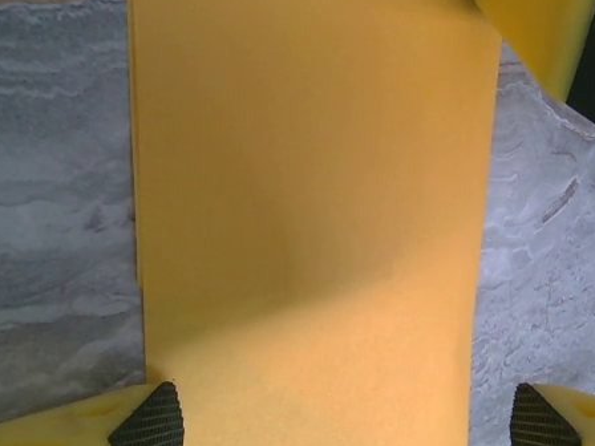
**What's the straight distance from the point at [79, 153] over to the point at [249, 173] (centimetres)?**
Approx. 2.9 cm.

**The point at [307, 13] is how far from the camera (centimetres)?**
Approx. 9.6 cm.

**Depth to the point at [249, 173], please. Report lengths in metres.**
Approx. 0.096 m.

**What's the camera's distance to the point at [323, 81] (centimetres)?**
Approx. 10.1 cm.

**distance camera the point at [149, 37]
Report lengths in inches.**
Approx. 3.2 in.

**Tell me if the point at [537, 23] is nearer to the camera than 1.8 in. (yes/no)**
No.

